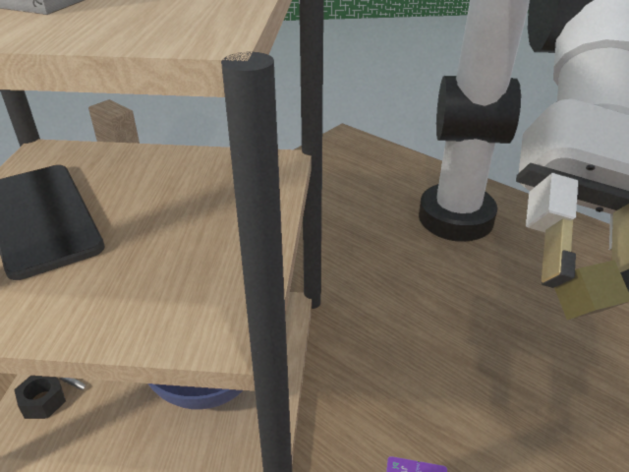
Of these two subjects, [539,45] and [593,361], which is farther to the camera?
[593,361]

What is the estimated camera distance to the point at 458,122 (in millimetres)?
687

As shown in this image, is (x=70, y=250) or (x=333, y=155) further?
(x=333, y=155)

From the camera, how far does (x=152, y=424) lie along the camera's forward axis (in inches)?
21.11

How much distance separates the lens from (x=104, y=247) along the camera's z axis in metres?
0.437

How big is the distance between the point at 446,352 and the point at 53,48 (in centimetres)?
51.1

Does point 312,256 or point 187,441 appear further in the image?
point 312,256

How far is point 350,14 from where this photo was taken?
12.128 feet

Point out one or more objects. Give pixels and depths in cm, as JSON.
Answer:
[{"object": "phone", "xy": [44, 223], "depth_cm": 45.0}, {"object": "block", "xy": [593, 290], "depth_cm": 32.2}]

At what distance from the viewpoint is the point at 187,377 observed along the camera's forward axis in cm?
34.9

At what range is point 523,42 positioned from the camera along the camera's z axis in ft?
10.967

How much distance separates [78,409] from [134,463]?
89 millimetres

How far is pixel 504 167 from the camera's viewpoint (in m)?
2.201

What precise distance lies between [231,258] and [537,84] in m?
2.809

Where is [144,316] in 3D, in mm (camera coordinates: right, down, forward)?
(-114, 54, 381)

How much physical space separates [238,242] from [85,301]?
0.119m

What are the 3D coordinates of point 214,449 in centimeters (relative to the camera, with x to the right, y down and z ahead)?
(-9.1, 19.5, 51.5)

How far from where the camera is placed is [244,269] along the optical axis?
282 mm
